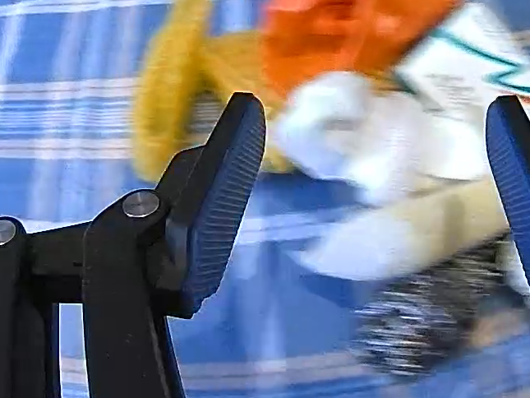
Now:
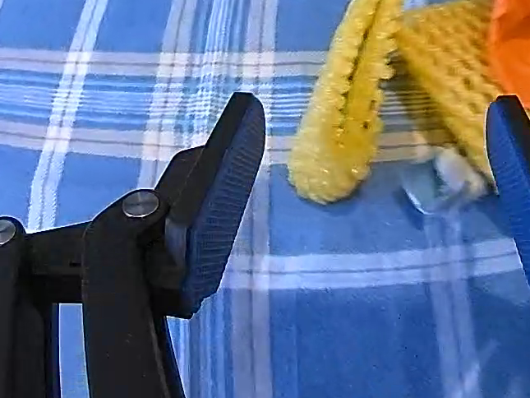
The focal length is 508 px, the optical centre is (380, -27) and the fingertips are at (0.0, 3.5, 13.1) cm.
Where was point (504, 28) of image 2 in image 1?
[277, 47]
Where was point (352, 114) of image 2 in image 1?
[160, 121]
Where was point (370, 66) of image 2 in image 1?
[173, 82]
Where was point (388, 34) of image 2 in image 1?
[188, 56]
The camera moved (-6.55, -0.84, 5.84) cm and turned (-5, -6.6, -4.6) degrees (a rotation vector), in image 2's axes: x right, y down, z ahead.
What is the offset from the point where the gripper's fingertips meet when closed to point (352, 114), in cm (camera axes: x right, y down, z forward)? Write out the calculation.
Same point in image 1: (160, 121)
Lens distortion: too large to triangulate
Estimated depth: about 14.1 cm
Right of the camera = (x - centre x) * depth / focal length = (352 - 380) * 14.1 / 508 = -0.8 cm
Down from the camera = (y - centre y) * depth / focal length = (114 - (-27)) * 14.1 / 508 = 3.9 cm
Offset = (right, down, depth) - fingertips = (-0.8, 3.9, 14.1) - (0.0, 3.5, 13.1) = (-0.8, 0.4, 1.0) cm
Would the fingertips close on that exact spot? maybe
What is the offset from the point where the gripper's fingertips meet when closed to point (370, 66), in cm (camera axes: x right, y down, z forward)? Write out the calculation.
Same point in image 1: (173, 82)
Lens distortion: too large to triangulate
Estimated depth: about 14.8 cm
Right of the camera = (x - centre x) * depth / focal length = (370 - 380) * 14.8 / 508 = -0.3 cm
Down from the camera = (y - centre y) * depth / focal length = (66 - (-27)) * 14.8 / 508 = 2.7 cm
Offset = (right, down, depth) - fingertips = (-0.3, 2.7, 14.8) - (0.0, 3.5, 13.1) = (-0.3, -0.8, 1.7) cm
Would the fingertips close on that exact spot? no
